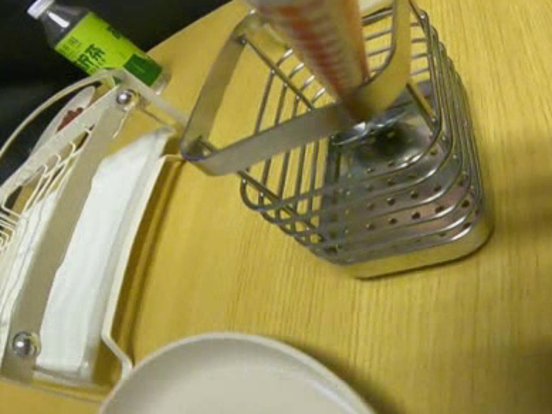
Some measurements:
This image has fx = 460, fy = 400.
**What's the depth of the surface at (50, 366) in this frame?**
It's 357 mm away.

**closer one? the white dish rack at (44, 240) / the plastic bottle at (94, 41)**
Looks like the white dish rack.

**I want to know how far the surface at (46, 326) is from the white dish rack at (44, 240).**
Roughly 203 mm in a straight line.

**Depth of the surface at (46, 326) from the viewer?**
That's 403 mm.

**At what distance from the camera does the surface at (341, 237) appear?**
The surface at (341, 237) sits about 181 mm away.

